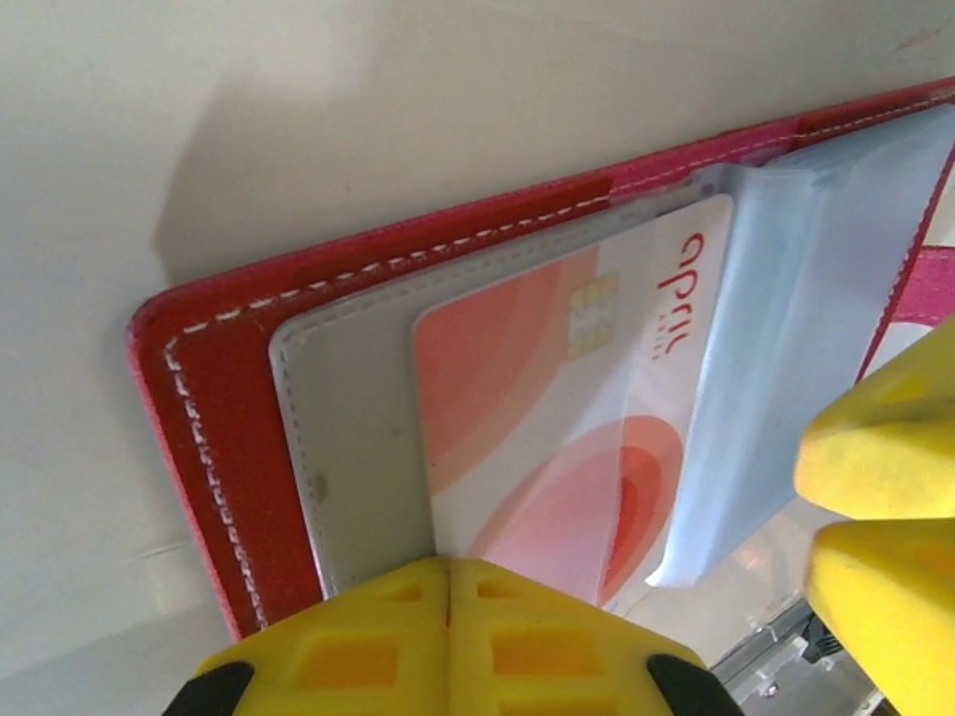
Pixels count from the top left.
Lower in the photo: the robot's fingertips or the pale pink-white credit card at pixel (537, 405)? the robot's fingertips
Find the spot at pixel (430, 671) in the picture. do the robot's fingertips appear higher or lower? higher
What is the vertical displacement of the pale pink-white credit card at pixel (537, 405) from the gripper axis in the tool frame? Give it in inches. 1.1 in up
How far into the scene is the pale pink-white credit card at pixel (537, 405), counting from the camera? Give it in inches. 3.4 in
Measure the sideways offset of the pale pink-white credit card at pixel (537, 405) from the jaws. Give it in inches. 0.5 in to the right
